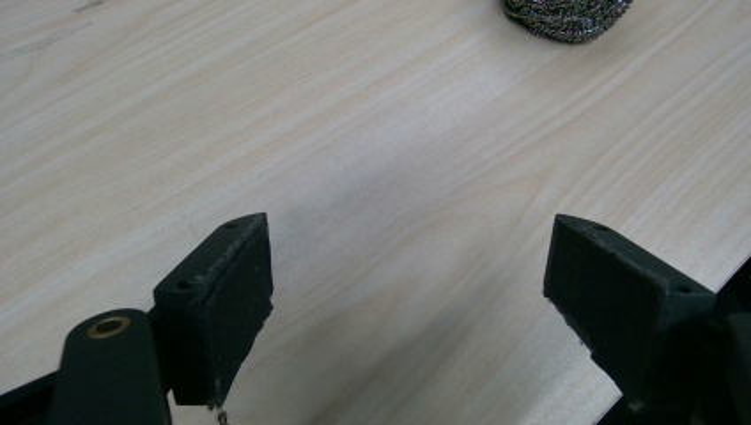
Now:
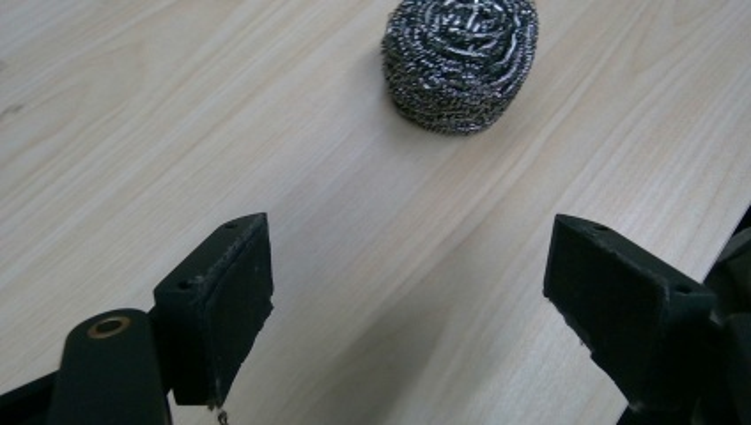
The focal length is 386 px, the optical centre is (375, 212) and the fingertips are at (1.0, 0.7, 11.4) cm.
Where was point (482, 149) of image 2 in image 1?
[586, 57]
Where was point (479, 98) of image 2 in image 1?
out of view
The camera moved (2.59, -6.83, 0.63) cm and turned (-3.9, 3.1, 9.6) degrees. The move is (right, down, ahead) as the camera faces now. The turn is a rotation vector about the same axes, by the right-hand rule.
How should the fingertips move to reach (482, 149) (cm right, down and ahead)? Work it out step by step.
Match in image 1: (586, 57)
Lens distortion: small
Without the rotation = (586, 57) rotated by (3.9, -3.1, -9.6) degrees = (535, -2)
Shift in y = -2 - 149 = -151 px
Pixels from centre = -2 - 212 = -214 px
Depth = (focal length * move down - pixels from centre * move ahead) / shift = (386 * (-6.83) - (-214) * 0.63) / (-151) = (-2636.38 - (-134.82)) / (-151) = -2501.56 / (-151) = 16.6 cm
Right of the camera = (x - centre x) * depth / focal length = (482 - 375) * 16.6 / 386 = 4.6 cm
Down from the camera = (y - centre y) * depth / focal length = (149 - 212) * 16.6 / 386 = -2.7 cm
Offset = (right, down, depth) - fingertips = (4.6, -2.7, 16.6) - (1.0, 0.7, 11.4) = (3.6, -3.4, 5.2) cm
Would the fingertips close on that exact spot? no
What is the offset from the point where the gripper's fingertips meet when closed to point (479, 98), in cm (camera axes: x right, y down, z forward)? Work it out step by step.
Match in image 1: out of view, so can't triangulate
Depth ~ 13.9 cm
Right of the camera = (x - centre x) * depth / focal length = (479 - 375) * 13.9 / 386 = 3.7 cm
Down from the camera = (y - centre y) * depth / focal length = (98 - 212) * 13.9 / 386 = -4.1 cm
Offset = (right, down, depth) - fingertips = (3.7, -4.1, 13.9) - (1.0, 0.7, 11.4) = (2.7, -4.8, 2.5) cm
Would the fingertips close on that exact spot? no
